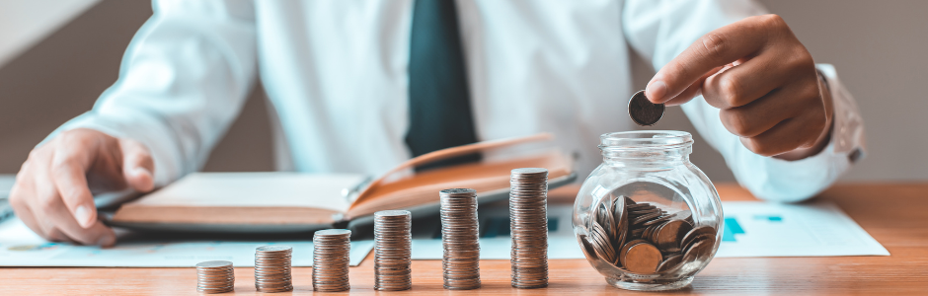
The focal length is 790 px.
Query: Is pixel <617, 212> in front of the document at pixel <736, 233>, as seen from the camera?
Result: Yes
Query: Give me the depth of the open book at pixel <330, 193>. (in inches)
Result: 23.1 in
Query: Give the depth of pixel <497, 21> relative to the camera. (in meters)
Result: 0.857 m
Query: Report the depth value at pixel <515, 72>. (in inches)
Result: 33.6 in
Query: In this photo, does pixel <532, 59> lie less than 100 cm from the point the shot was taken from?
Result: Yes
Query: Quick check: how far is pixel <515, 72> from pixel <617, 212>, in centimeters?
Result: 47.9 cm
